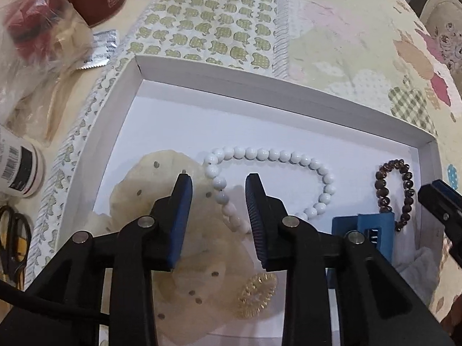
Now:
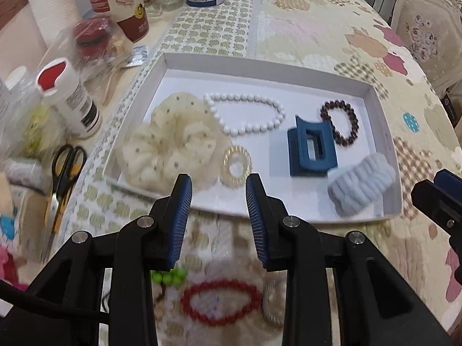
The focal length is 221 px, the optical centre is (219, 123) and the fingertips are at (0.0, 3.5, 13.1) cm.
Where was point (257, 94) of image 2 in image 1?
[294, 151]
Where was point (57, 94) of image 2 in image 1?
out of view
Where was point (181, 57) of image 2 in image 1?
[165, 65]
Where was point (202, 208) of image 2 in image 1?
out of view
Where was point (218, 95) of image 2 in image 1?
[231, 151]
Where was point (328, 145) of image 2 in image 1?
[386, 246]
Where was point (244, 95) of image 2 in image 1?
[275, 153]
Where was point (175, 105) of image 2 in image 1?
[152, 182]
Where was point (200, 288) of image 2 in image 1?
out of view
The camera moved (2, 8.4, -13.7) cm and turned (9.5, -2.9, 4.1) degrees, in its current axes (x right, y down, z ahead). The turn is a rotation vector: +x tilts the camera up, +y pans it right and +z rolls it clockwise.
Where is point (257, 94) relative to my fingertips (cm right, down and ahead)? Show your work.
In image 1: (294, 151)
Lens distortion: small
Without the rotation = (294, 151) rotated by (-9.5, 2.9, -4.1) degrees = (313, 184)
Disparity in y = 184 - 94 = 90 px
Pixels from centre = 184 - 123 = 61 px
Depth = (focal length * move down - pixels from centre * move ahead) / disparity = (221 * 8.4 - 61 * (-13.7)) / 90 = (1856.4 - (-835.7)) / 90 = 2692.1 / 90 = 29.9 cm
Right of the camera: about 5.2 cm
Down from the camera: about -4.1 cm
From the fingertips = (right, down, depth) - fingertips = (5.2, -4.1, 29.9) - (0.0, 3.5, 13.1) = (5.2, -7.6, 16.8) cm
Is that point where the fingertips would close? no
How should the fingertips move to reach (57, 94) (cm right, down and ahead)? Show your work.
In image 1: out of view, so can't triangulate
Estimated depth: about 19.9 cm
Right of the camera: about -18.4 cm
Down from the camera: about -3.3 cm
From the fingertips = (right, down, depth) - fingertips = (-18.4, -3.3, 19.9) - (0.0, 3.5, 13.1) = (-18.4, -6.8, 6.8) cm
Is that point where the fingertips would close? no
